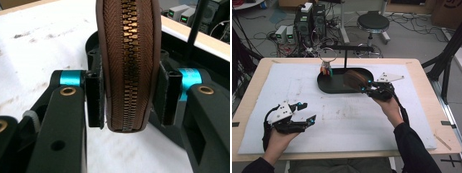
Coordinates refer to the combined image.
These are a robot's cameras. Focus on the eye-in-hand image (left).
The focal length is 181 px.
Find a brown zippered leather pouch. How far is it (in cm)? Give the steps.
Position in the image: (128, 52)
Endpoints: (100, 53), (159, 53)
Span in pixels = 159 - 100 = 59 px
Actual span ≈ 2.9 cm
Depth = focal length · actual span / span in pixels = 181 · 2.9 / 59 = 8.9 cm
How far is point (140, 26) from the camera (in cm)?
8.5
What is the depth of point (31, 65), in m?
0.319
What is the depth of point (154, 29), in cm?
8.7
